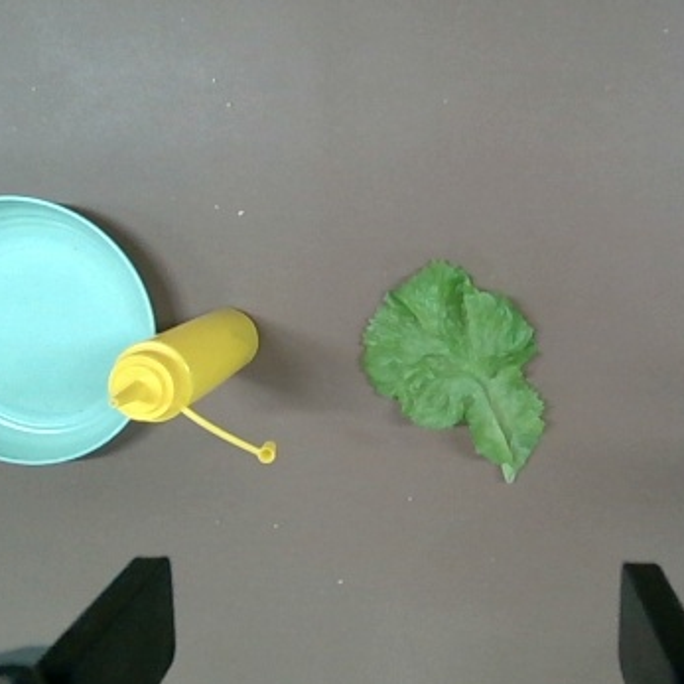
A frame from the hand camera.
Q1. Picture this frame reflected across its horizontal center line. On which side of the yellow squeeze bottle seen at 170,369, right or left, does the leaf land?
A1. Right.

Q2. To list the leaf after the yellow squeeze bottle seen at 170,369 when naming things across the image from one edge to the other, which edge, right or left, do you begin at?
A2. Left.

